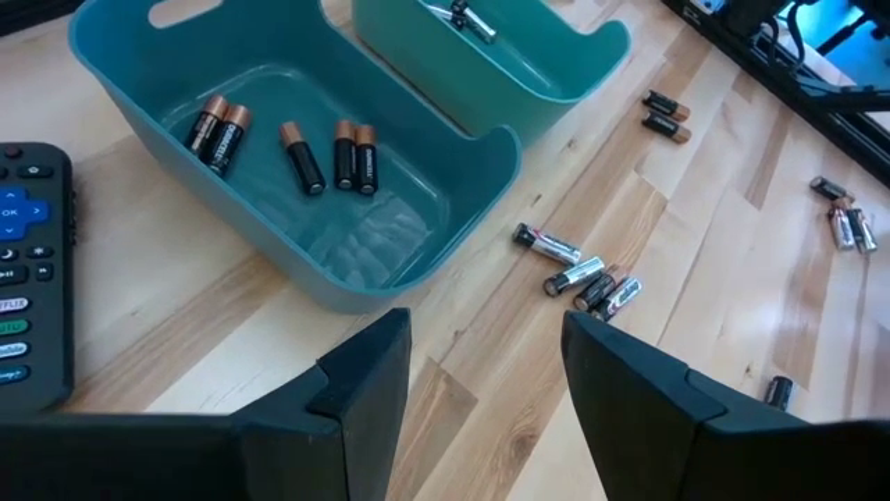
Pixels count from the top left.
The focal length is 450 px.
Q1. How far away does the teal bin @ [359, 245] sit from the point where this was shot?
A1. 28.2 cm.

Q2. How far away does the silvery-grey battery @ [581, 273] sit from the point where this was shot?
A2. 32.0 cm.

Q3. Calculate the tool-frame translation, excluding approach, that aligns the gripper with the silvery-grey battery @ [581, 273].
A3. 8.4 cm to the right, 6.6 cm down.

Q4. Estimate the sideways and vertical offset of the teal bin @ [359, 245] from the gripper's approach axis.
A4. 6.7 cm to the left, 3.5 cm down.

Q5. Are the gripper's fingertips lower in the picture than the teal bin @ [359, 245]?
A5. Yes.

